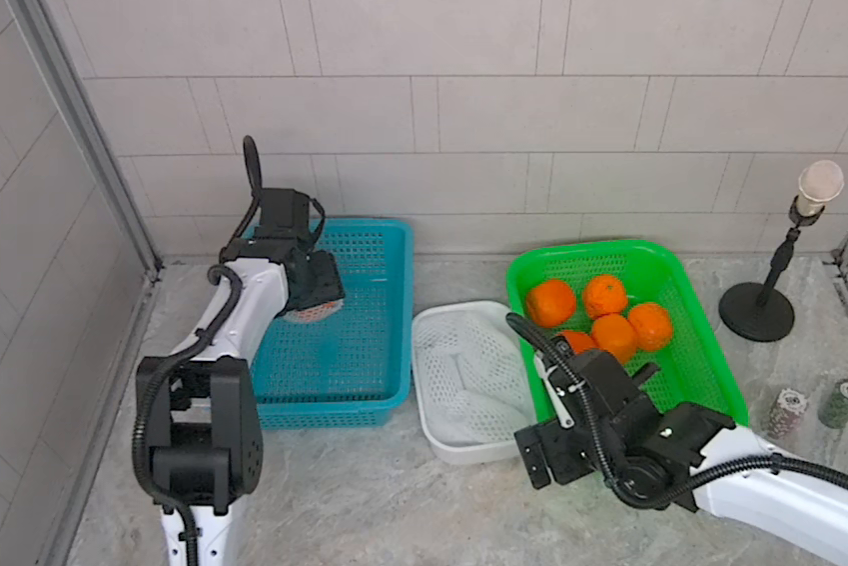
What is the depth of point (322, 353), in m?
1.098
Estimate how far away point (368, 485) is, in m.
0.962
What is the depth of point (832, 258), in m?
1.253
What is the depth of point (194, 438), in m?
0.636
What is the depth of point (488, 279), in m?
1.198
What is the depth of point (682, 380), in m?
1.057
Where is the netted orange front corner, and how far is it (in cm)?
(652, 325), 106.1 cm
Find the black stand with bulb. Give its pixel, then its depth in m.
(757, 312), 1.141 m
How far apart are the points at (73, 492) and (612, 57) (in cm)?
93.3
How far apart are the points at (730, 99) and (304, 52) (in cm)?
59.2
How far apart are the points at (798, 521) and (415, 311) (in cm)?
61.6
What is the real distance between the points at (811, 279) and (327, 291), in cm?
77.8
